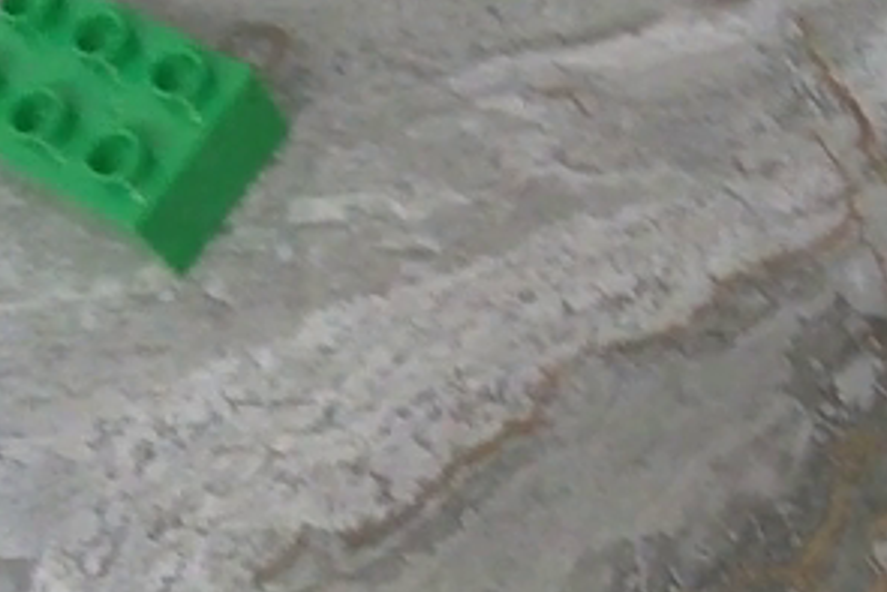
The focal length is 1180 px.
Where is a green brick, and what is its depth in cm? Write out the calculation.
Position in the image: (100, 115)
Opposite edges: (58, 191), (158, 22)
Size in the image = sqrt((158 - 58)**2 + (191 - 22)**2) = 196 px
True size ~ 3.1 cm
Depth = focal length * true size / size in the image = 1180 * 3.1 / 196 = 18.7 cm
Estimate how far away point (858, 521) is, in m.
0.169
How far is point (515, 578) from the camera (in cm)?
17.0
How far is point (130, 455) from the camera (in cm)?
18.3
